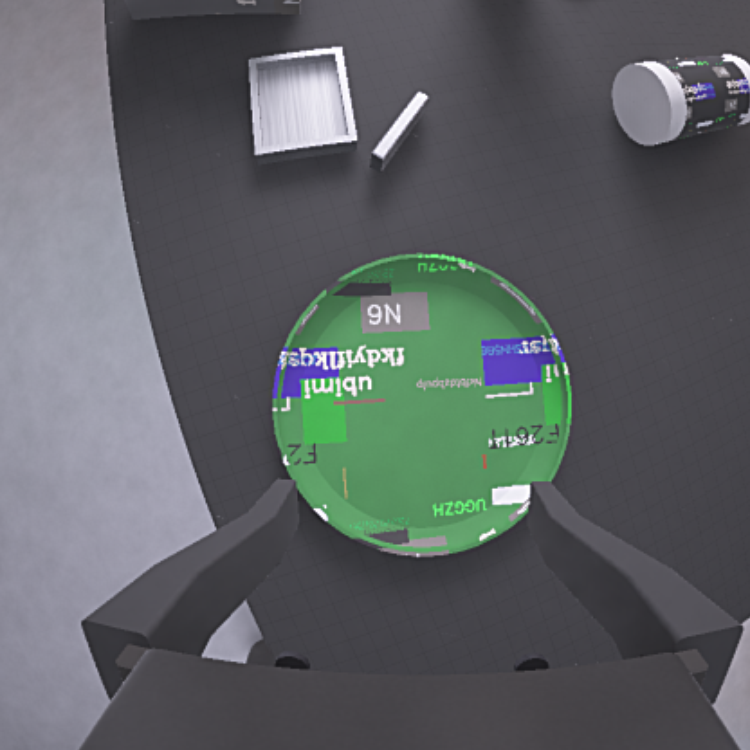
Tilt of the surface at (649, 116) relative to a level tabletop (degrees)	90
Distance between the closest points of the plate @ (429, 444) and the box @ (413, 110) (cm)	5
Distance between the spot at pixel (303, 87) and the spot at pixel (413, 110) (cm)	7
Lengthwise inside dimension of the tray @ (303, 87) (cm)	6
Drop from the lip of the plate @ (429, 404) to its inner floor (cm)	1
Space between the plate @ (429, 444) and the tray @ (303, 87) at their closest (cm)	7
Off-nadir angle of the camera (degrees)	6
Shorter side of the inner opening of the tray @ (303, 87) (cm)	5
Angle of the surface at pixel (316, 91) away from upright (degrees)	90
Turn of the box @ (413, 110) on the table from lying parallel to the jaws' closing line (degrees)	61
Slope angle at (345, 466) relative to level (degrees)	0
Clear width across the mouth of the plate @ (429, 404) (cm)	15
